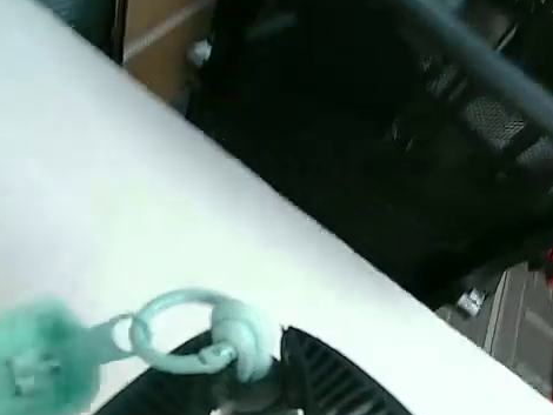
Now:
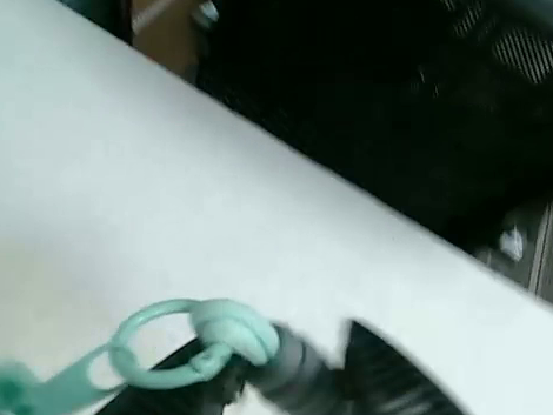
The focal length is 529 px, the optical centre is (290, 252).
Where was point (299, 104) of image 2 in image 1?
[281, 145]
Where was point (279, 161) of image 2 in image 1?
[258, 194]
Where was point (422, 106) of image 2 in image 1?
[396, 159]
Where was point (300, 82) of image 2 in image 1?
[284, 125]
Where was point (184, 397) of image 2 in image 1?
on the gripper
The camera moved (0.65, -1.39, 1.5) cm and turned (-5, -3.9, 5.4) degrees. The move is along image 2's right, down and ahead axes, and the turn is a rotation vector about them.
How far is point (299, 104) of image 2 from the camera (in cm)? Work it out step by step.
Match in image 1: (281, 145)
Lens distortion: small
With the camera's turn undone = (281, 145) rotated by (5, 3.9, -5.4) degrees = (305, 96)
Shift in y = 96 - 104 = -8 px, too small to triangulate
Depth by eye: about 57.9 cm
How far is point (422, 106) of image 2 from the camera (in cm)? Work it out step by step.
Match in image 1: (396, 159)
Lens distortion: small
With the camera's turn undone = (396, 159) rotated by (5, 3.9, -5.4) degrees = (425, 97)
Shift in y = 97 - 106 = -9 px, too small to triangulate
Depth by eye: about 51.9 cm
